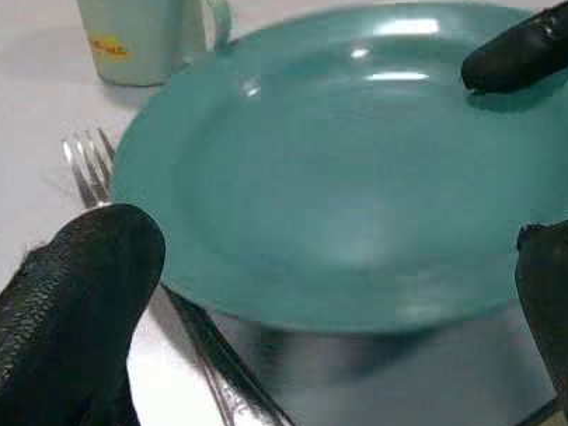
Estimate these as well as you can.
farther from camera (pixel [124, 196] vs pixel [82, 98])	pixel [82, 98]
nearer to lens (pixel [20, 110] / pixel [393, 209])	pixel [393, 209]
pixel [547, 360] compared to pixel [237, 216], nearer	pixel [547, 360]
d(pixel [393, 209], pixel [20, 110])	25 centimetres
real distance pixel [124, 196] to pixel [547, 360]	18 centimetres
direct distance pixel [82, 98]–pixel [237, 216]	17 centimetres
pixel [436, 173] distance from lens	26 centimetres
